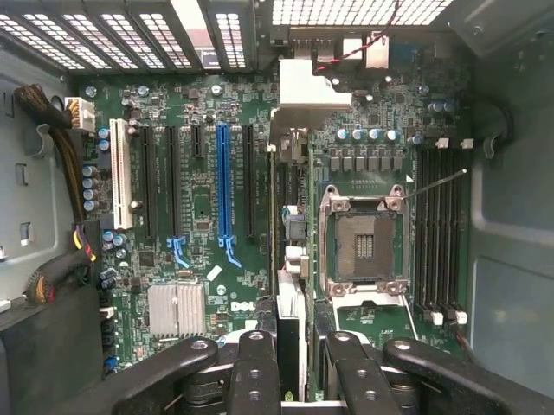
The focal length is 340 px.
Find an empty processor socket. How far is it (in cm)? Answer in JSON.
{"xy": [363, 241], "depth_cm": 28.6}
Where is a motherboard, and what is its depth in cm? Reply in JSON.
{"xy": [191, 216], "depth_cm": 28.1}
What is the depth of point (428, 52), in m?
0.266
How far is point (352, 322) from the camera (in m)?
0.293
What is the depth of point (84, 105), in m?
0.255
